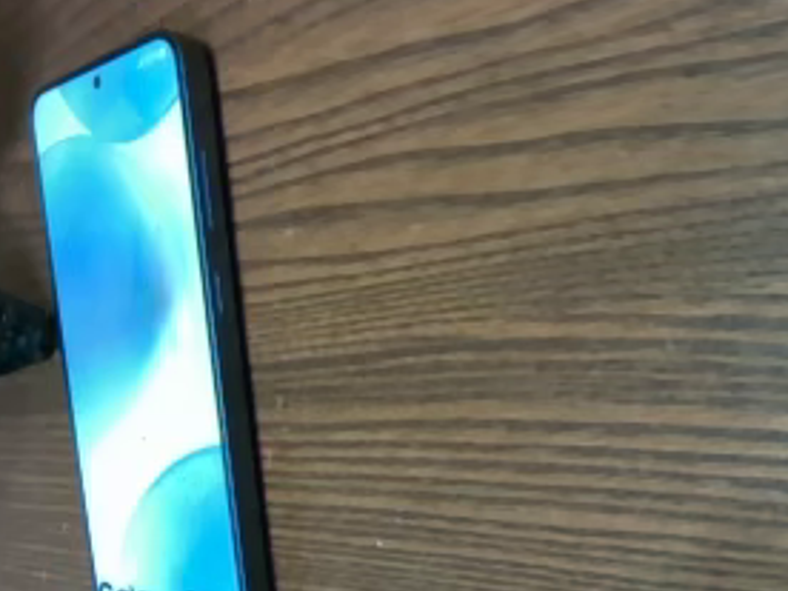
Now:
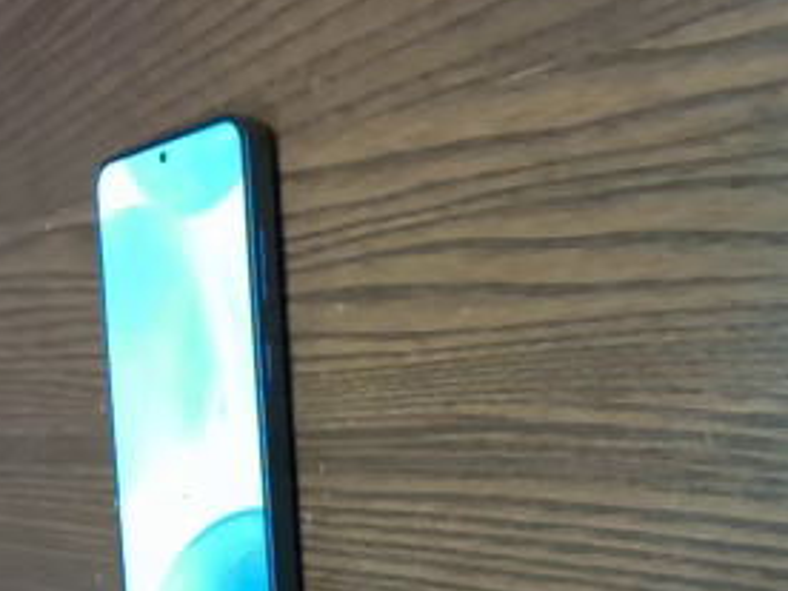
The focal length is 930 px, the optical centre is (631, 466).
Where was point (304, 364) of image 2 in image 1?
[255, 294]
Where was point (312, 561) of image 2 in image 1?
[275, 498]
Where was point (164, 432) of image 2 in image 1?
[117, 373]
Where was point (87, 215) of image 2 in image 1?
[24, 153]
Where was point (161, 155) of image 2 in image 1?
[95, 81]
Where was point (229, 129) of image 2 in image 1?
[163, 48]
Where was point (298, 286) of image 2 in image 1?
[245, 213]
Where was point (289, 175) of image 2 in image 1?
[229, 94]
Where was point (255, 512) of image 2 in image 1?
[213, 451]
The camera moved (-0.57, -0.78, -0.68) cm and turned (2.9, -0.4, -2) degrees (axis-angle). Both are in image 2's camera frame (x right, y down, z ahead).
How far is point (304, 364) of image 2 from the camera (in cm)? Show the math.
Same point in image 1: (255, 294)
Lens distortion: small
With the camera's turn undone = (255, 294) rotated by (-2.9, 0.4, 2) degrees = (271, 330)
Disparity in y = 330 − 364 = -34 px
Pixels from centre = 330 − 466 = -136 px
Depth = (focal length × move down − pixels from centre × move ahead) ÷ disparity = (930 × (-0.78) − (-136) × (-0.68)) ÷ (-34) = (-725.4 − 92.48) ÷ (-34) = -817.88 ÷ (-34) = 24.1 cm
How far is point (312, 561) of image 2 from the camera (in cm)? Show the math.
Same point in image 1: (275, 498)
Lens distortion: small
With the camera's turn undone = (275, 498) rotated by (-2.9, 0.4, 2) degrees = (280, 533)
Disparity in x = 280 − 312 = -32 px
Pixels from centre = 280 − 631 = -351 px
Depth = (focal length × move right − pixels from centre × move ahead) ÷ disparity = (930 × (-0.57) − (-351) × (-0.68)) ÷ (-32) = (-530.1 − 238.68) ÷ (-32) = -768.78 ÷ (-32) = 24.0 cm
